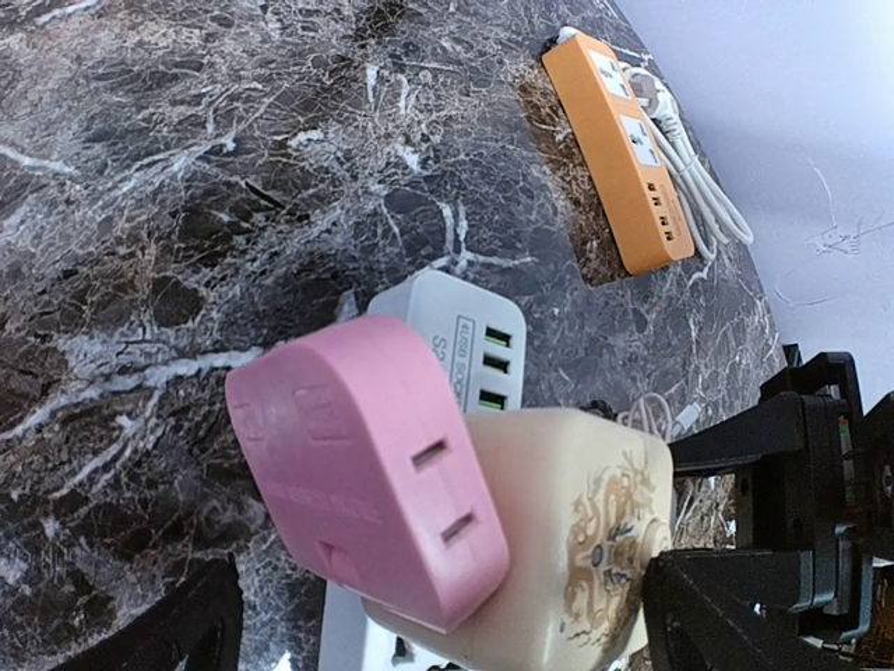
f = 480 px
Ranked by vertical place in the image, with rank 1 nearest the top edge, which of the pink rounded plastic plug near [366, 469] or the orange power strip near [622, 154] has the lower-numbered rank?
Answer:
The orange power strip
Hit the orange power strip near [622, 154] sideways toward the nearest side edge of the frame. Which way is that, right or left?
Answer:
Right
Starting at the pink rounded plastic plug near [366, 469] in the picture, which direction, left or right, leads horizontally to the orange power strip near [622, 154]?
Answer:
Right
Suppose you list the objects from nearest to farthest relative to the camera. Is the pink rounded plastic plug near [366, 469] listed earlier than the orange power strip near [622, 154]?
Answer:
Yes
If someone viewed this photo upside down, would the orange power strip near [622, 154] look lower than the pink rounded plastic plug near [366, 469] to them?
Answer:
Yes
